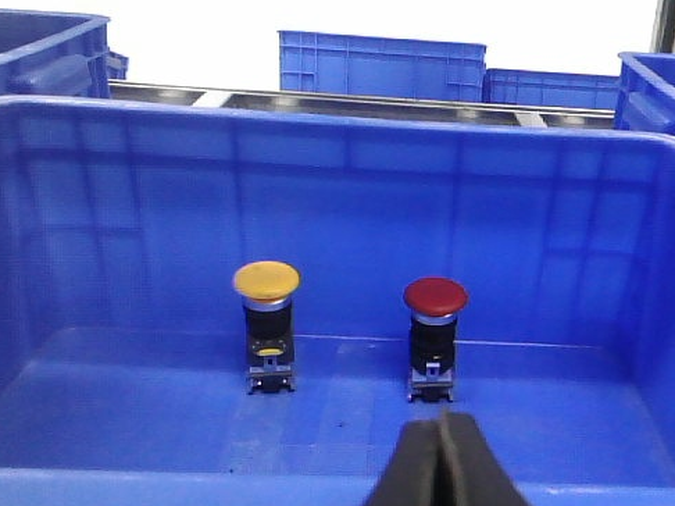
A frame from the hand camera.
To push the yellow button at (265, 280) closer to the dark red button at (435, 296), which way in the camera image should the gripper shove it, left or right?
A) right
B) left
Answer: A)
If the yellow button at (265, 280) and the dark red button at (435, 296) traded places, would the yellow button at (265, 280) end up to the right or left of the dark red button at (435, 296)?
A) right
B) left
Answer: A)
